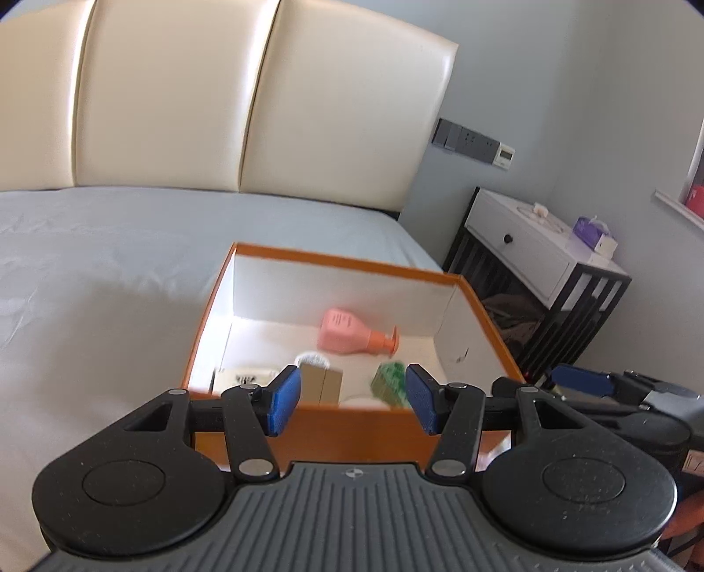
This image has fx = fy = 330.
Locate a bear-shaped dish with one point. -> No bear-shaped dish in view, so I can't say.
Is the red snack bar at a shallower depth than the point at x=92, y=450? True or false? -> I don't see the red snack bar anywhere in the frame.
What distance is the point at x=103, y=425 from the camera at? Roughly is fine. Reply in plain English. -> About 10 inches from the camera.
